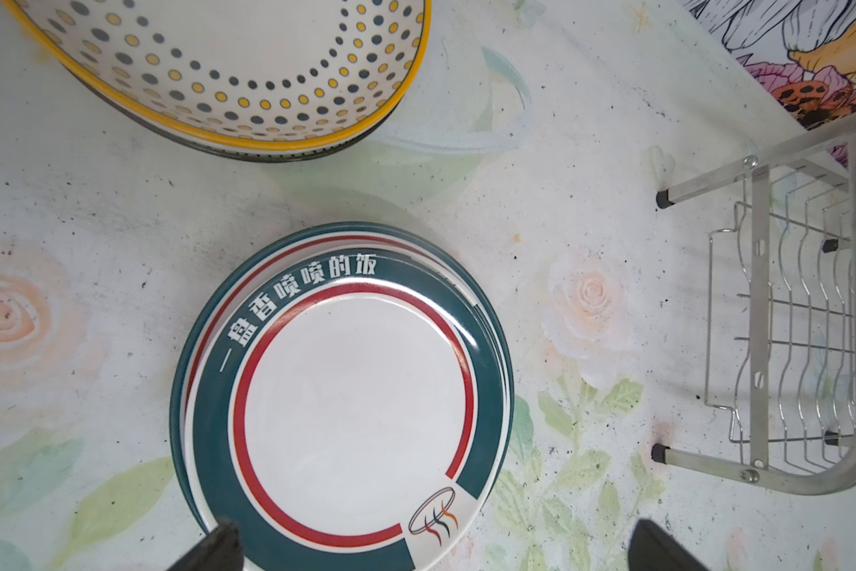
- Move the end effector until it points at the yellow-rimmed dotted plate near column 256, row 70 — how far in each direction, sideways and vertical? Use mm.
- Just 96 millimetres left and 106 millimetres up.
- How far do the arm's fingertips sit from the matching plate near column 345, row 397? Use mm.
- The gap is 164 millimetres.
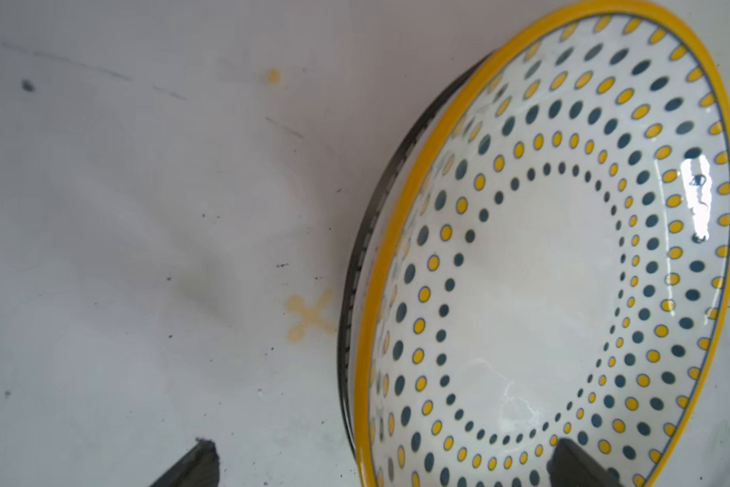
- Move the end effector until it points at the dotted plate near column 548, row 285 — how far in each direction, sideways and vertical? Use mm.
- Just 82 millimetres right and 2 millimetres up.
